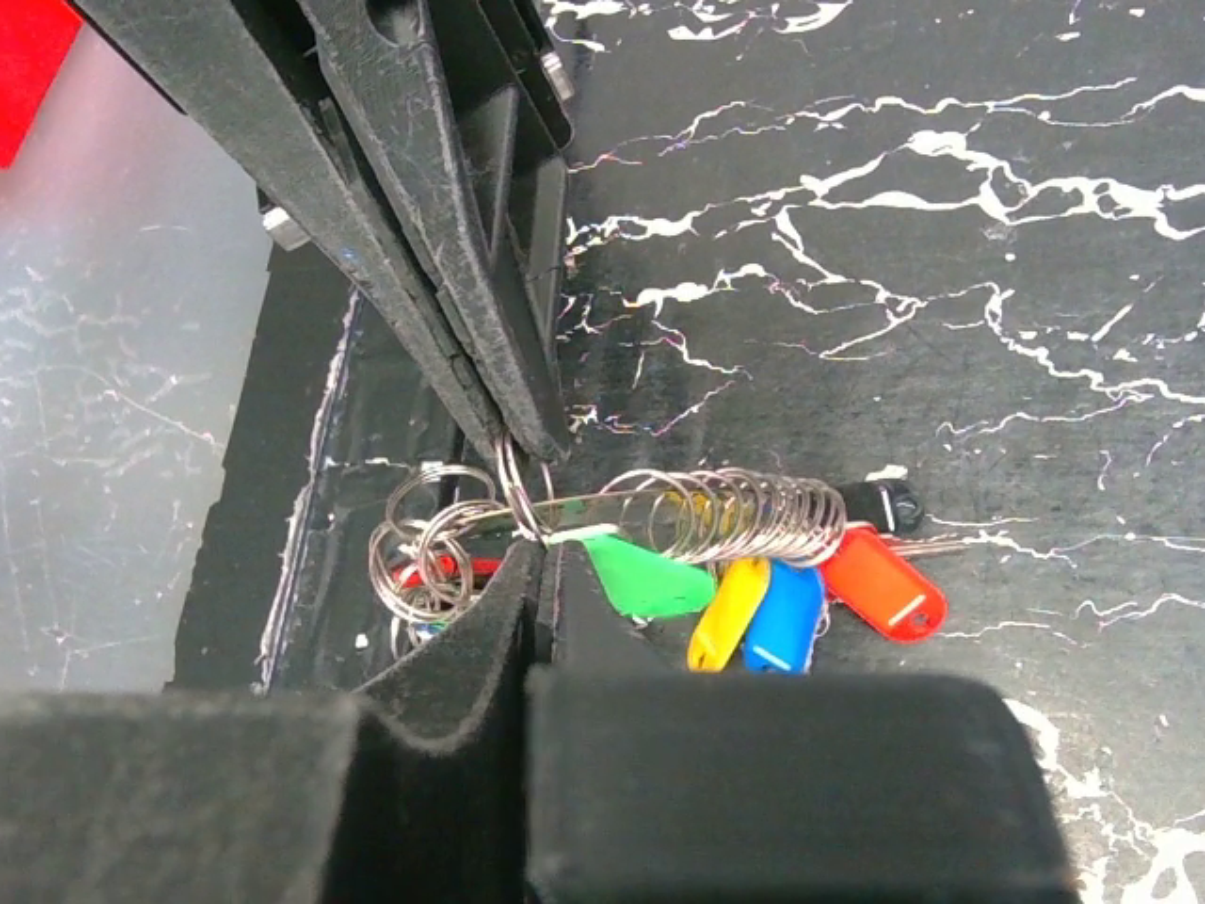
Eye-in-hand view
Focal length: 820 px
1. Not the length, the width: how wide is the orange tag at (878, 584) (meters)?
about 0.021 m
